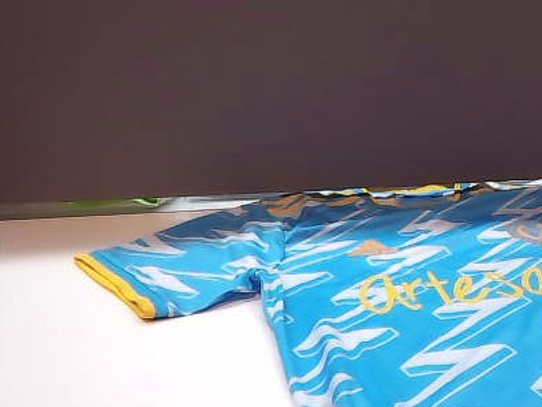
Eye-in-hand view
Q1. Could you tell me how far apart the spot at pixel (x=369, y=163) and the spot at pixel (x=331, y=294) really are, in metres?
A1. About 0.267 metres apart.

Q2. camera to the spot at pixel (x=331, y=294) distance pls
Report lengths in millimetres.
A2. 559 millimetres from the camera.

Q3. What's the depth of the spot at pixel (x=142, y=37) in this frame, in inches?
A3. 27.4 inches.

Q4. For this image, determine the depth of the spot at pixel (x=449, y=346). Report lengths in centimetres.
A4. The depth is 46.7 centimetres.

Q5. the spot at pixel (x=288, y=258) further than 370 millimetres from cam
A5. yes

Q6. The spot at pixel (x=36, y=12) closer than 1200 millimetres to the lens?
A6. yes

